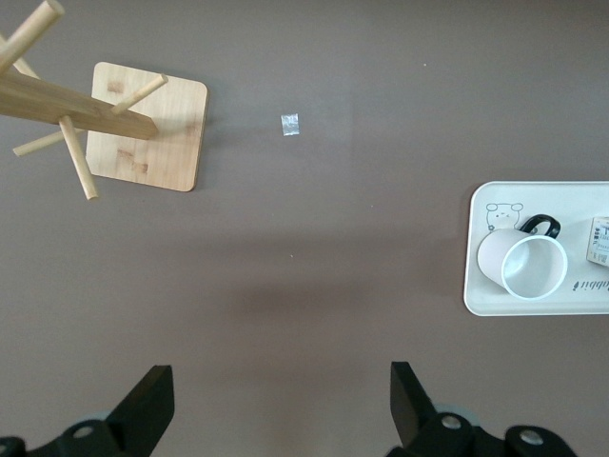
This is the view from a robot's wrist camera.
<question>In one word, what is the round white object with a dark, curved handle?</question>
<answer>Mug</answer>
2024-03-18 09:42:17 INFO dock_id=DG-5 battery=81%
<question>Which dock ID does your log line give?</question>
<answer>The dock ID is DG-5.</answer>
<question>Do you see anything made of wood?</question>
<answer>Yes, a wooden stand.</answer>
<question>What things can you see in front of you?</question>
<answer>A wooden rack, a white mug, a tray, a small box and a small shiny square.</answer>
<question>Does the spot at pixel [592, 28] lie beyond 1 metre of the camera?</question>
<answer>Nope.</answer>
